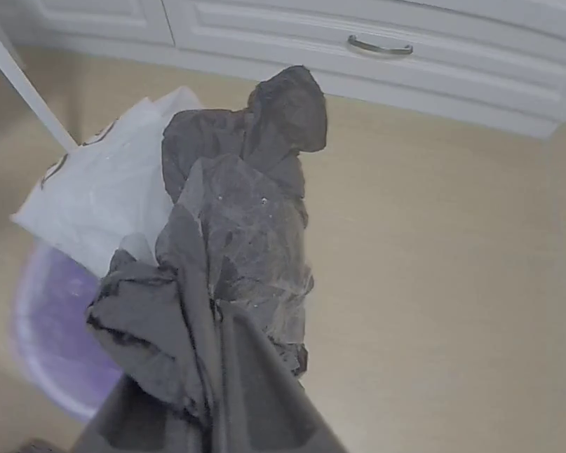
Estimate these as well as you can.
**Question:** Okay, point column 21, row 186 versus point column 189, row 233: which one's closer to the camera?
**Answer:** Closer: point column 189, row 233

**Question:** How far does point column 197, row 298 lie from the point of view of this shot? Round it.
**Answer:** Estimated at 8 cm.

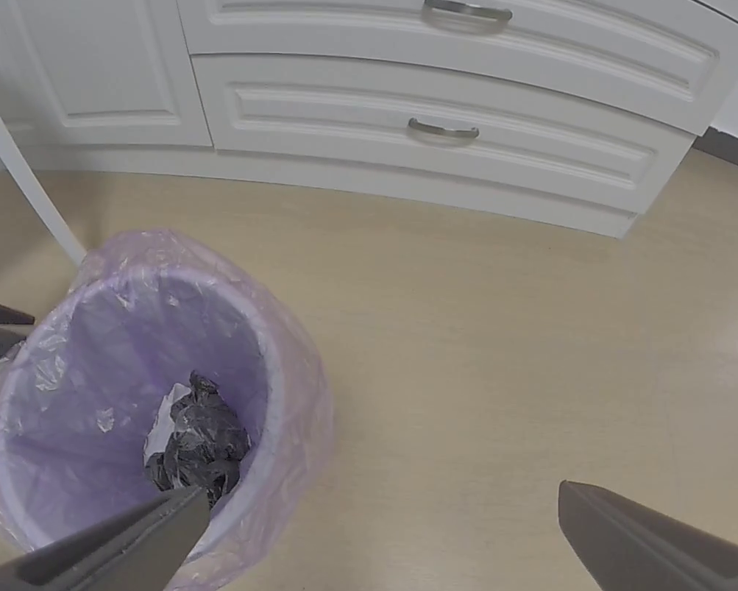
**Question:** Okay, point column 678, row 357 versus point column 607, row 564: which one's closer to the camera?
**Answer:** Closer: point column 607, row 564

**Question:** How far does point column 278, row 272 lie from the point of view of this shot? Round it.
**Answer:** Estimated at 60 cm.

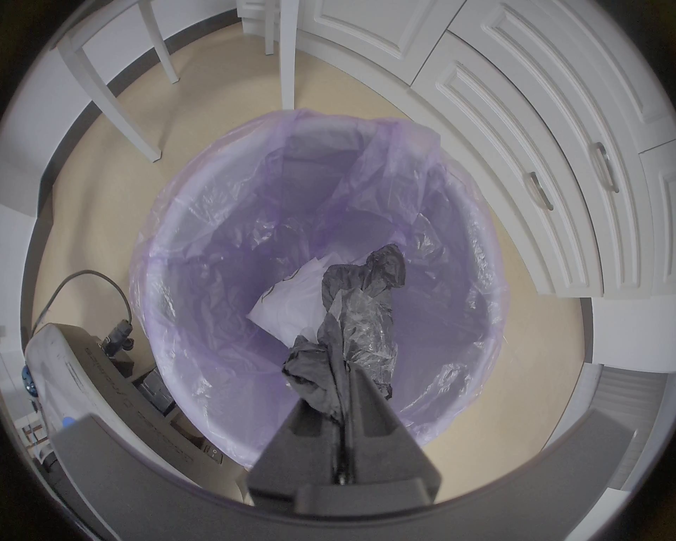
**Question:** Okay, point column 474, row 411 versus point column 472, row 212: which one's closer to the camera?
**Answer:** Closer: point column 472, row 212

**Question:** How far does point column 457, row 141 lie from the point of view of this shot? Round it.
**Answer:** Estimated at 36 cm.

